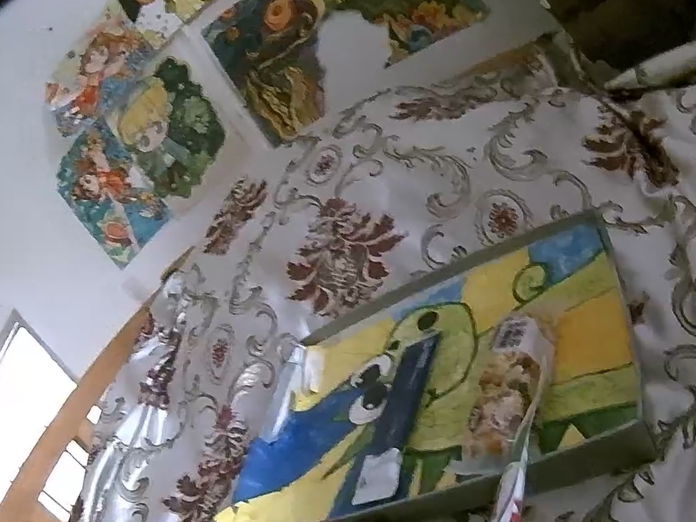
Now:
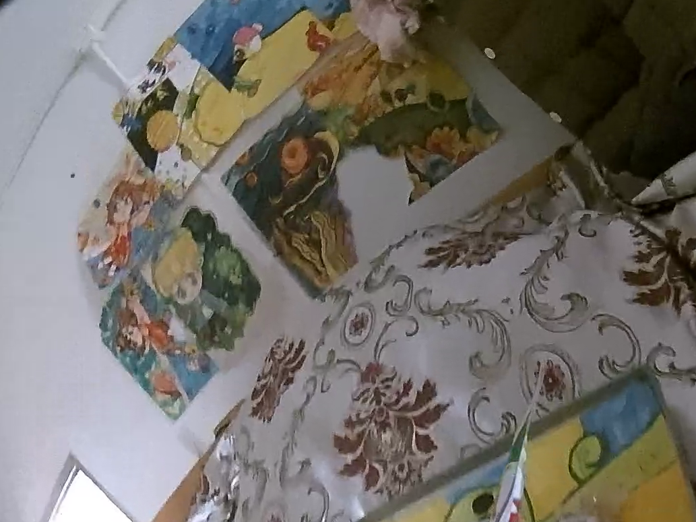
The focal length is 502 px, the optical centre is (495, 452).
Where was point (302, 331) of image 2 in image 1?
[263, 174]
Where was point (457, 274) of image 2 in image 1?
[426, 125]
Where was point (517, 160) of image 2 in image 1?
[498, 40]
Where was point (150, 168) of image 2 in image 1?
[132, 19]
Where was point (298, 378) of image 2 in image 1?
[257, 213]
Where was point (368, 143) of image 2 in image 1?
[355, 8]
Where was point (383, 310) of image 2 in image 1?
[349, 153]
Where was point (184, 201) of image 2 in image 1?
[161, 51]
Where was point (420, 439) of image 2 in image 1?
[372, 266]
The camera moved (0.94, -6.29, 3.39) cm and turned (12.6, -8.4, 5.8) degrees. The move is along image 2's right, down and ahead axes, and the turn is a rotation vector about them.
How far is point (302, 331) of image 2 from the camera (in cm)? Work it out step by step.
Match in image 1: (263, 174)
Lens distortion: too large to triangulate
Depth by eye ≈ 75.9 cm
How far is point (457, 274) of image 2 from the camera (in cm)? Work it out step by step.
Match in image 1: (426, 125)
Lens distortion: too large to triangulate
Depth by eye ≈ 59.1 cm
